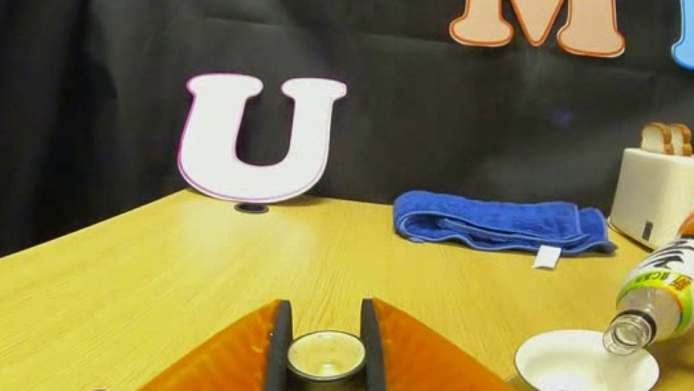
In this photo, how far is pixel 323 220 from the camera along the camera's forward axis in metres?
0.64

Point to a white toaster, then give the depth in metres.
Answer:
[666, 188], 0.477 metres

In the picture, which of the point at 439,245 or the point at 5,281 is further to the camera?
the point at 439,245

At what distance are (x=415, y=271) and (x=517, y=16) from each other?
1.748 feet

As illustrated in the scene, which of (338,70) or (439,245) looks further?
(338,70)

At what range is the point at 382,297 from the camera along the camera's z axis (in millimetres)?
393

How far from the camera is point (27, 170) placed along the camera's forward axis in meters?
0.53

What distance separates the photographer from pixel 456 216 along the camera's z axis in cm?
58.3

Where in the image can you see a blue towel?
(501, 222)

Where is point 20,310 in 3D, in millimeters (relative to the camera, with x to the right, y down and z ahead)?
(-233, 113, 234)

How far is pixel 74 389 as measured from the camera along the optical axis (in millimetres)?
181

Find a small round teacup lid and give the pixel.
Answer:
(326,357)

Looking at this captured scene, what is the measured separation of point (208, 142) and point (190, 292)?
0.45 m

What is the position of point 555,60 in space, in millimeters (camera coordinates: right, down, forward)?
(381, -257, 660)

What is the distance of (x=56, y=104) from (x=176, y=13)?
1.068 ft

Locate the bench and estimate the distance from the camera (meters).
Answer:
[80,321], 0.253 meters

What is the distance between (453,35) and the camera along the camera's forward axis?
67.5 cm

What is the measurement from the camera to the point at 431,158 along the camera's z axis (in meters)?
0.75

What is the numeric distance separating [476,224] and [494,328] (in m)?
0.26

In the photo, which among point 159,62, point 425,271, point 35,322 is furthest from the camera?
point 159,62

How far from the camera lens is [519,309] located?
368 millimetres

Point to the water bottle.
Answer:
[666, 290]
